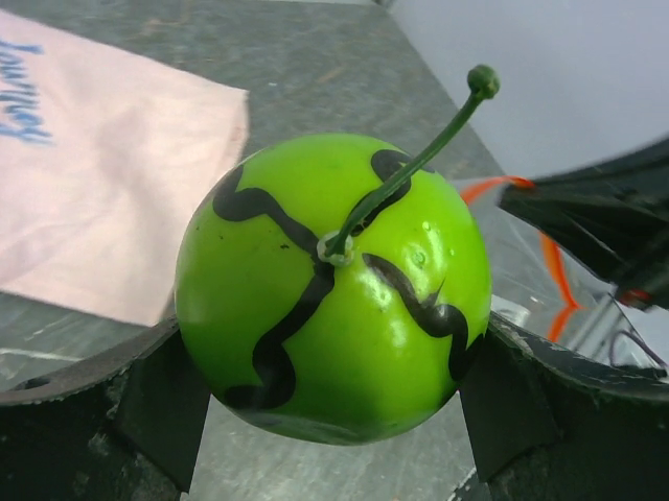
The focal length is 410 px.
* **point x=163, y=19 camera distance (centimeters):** 52
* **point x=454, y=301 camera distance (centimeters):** 8
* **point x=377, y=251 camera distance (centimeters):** 8
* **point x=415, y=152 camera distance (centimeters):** 65
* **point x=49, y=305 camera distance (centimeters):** 33
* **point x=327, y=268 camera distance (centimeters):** 8
